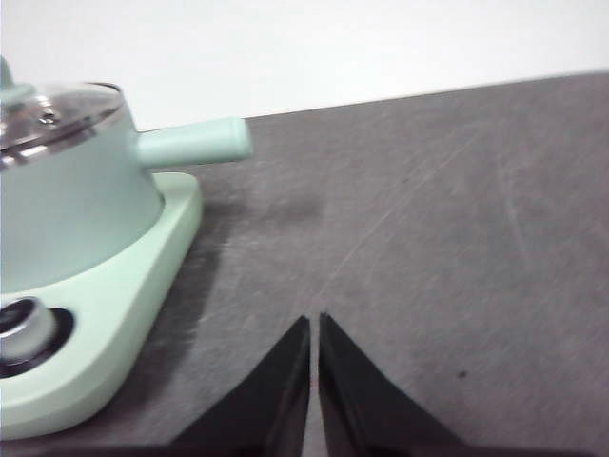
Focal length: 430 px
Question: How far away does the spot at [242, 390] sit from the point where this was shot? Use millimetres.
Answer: Close to 82 millimetres.

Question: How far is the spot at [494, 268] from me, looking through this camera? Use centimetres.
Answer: About 31.0 centimetres.

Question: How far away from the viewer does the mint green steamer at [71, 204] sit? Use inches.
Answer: Close to 10.6 inches.

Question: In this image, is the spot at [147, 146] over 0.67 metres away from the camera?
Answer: no

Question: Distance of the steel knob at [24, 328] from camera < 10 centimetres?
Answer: no

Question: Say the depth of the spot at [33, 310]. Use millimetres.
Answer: Around 230 millimetres.

